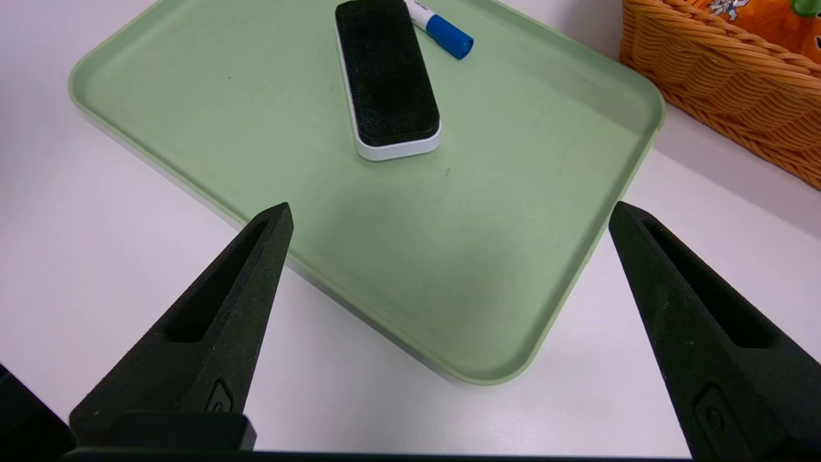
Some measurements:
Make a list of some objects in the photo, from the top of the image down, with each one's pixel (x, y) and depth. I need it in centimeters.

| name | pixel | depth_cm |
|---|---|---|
| blue marker | [455, 42] | 32.1 |
| orange wicker basket | [762, 96] | 26.1 |
| green tray | [467, 251] | 27.2 |

